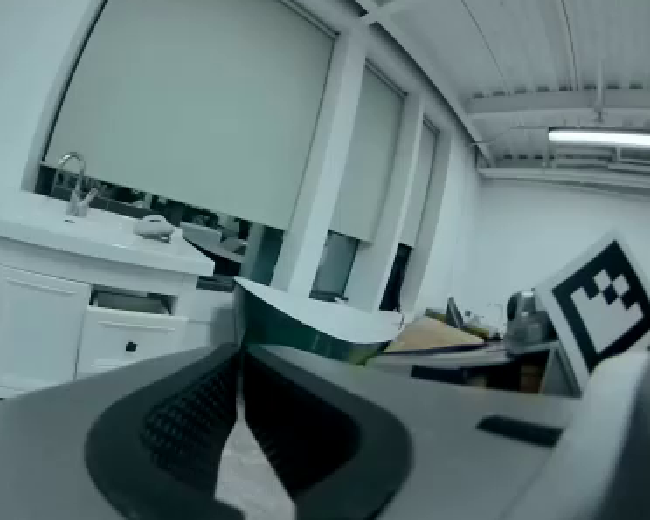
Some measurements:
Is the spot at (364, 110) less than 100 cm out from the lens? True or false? false
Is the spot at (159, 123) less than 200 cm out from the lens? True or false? true
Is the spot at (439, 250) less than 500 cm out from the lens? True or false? true
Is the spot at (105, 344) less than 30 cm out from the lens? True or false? false
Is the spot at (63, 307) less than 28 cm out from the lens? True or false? false
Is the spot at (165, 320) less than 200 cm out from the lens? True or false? true
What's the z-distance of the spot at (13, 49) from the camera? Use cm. 36.8
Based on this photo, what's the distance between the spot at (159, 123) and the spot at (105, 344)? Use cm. 118.5
